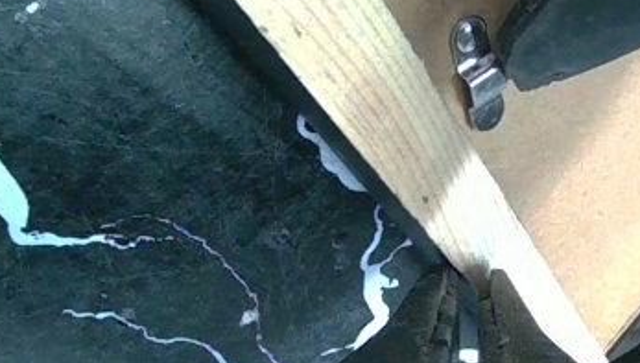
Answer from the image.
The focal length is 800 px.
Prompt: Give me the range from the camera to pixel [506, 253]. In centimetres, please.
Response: 14.4

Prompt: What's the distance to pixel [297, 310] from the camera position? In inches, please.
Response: 6.0

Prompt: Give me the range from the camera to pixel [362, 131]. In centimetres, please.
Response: 11.3

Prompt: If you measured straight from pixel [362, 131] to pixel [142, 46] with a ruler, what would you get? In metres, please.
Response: 0.031

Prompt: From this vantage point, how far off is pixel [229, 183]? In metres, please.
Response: 0.131

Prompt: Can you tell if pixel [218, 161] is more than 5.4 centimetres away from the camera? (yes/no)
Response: Yes.

